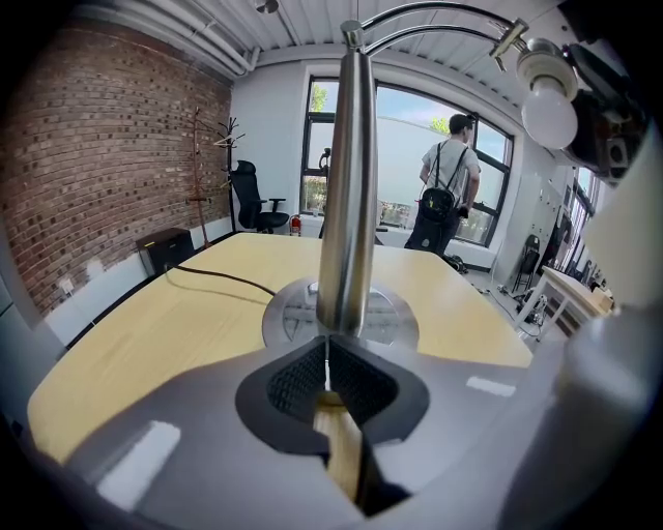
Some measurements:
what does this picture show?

it's a fisheye view from a gripper at a metal lamp standing on a light wood table, with a person by the windows behind it.

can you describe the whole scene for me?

a light wood table fills much of the view, with a shiny metal lamp on it and a dark cable running across the top. behind it there's a brick wall on the left, a black office chair, and big windows. a person with a black bag on their back stands near the windows, facing away.

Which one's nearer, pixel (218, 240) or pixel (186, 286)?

Pixel (186, 286).

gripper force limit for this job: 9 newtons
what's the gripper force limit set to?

it's set to 9 newtons.

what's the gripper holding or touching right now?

it looks like its jaws are at the lower part of the lamp's metal stem, though it's hard to tell if they're actually touching it.

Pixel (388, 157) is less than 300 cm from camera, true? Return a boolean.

True

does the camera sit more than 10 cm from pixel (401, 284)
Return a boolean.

True

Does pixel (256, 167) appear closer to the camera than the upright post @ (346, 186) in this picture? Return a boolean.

False

